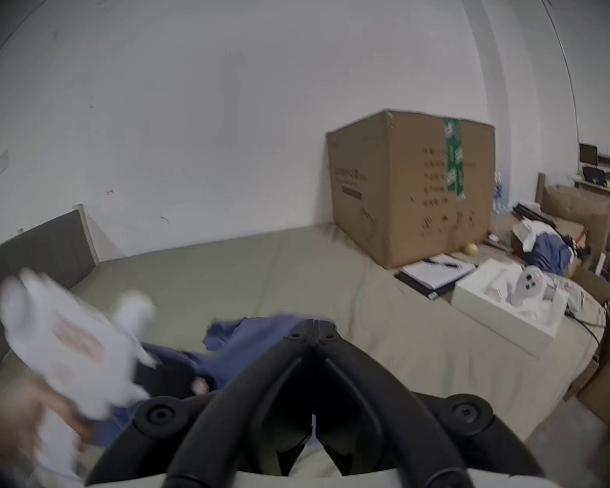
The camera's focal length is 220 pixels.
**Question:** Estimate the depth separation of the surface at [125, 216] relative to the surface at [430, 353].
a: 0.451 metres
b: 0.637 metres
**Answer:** b

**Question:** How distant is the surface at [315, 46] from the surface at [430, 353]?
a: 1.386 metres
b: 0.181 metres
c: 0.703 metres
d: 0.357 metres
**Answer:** a

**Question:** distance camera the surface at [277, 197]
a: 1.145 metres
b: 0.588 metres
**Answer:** a

